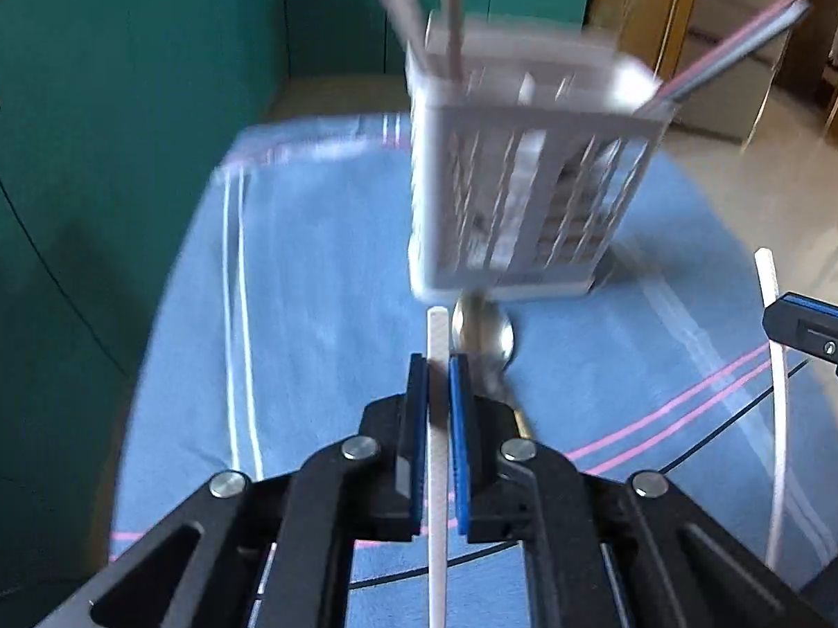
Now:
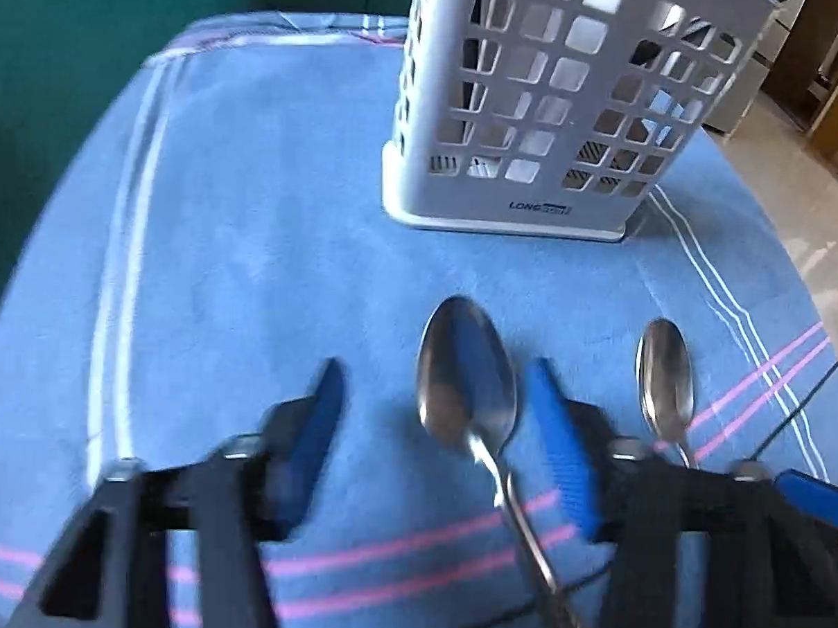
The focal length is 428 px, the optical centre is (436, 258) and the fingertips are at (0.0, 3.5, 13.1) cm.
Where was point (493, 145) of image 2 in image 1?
[477, 249]
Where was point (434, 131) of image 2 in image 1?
[436, 245]
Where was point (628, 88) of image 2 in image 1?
[562, 196]
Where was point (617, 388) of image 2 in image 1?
[579, 405]
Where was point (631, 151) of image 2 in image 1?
[576, 235]
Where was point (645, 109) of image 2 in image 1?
[579, 206]
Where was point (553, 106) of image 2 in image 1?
[512, 220]
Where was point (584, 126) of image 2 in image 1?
[536, 227]
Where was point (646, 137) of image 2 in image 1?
[585, 223]
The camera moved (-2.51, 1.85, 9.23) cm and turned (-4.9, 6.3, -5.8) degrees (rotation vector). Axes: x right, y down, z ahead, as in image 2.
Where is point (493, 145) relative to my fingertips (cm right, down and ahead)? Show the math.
Match in image 1: (477, 249)
Lens distortion: small
With the camera's turn undone = (477, 249) rotated by (4.9, -6.3, 5.8) degrees = (433, 214)
Parallax in y = 214 - 145 = 69 px
Pixels from centre = 214 - 258 = -44 px
Depth = (focal length × move down - pixels from centre × move ahead) / parallax = (428 × 1.85 - (-44) × 9.23) / 69 = (791.8 - (-406.12)) / 69 = 1197.92 / 69 = 17.4 cm
Right of the camera ≈ 2.4 cm
Down from the camera ≈ -4.8 cm
From the fingertips = (right, down, depth) - fingertips = (2.4, -4.8, 17.4) - (0.0, 3.5, 13.1) = (2.4, -8.3, 4.3) cm
Between the fingers? no
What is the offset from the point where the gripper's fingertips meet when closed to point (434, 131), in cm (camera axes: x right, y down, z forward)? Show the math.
Match in image 1: (436, 245)
Lens distortion: small
With the camera's turn undone = (436, 245) rotated by (4.9, -6.3, 5.8) degrees = (392, 206)
Parallax in y = 206 - 131 = 75 px
Pixels from centre = 206 - 258 = -52 px
Depth = (focal length × move down - pixels from centre × move ahead) / parallax = (428 × 1.85 - (-52) × 9.23) / 75 = (791.8 - (-479.96)) / 75 = 1271.76 / 75 = 17.0 cm
Right of the camera ≈ -0.1 cm
Down from the camera ≈ -5.2 cm
From the fingertips = (right, down, depth) - fingertips = (-0.1, -5.2, 17.0) - (0.0, 3.5, 13.1) = (-0.1, -8.7, 3.9) cm
Between the fingers? no
